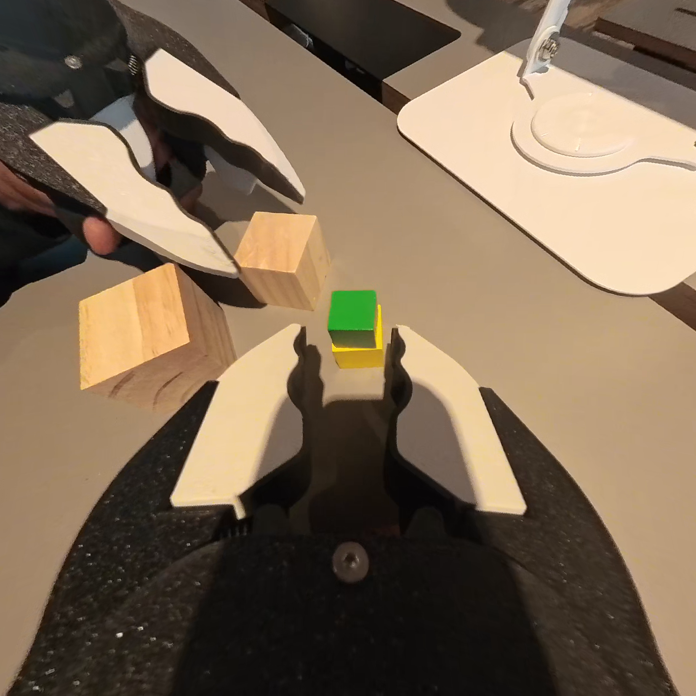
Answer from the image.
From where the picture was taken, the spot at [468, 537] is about 61 millimeters away.
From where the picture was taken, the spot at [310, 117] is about 271 millimeters away.
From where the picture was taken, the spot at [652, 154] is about 190 millimeters away.
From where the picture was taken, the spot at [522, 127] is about 216 millimeters away.
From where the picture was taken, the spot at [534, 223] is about 187 millimeters away.
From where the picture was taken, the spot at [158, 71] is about 147 millimeters away.
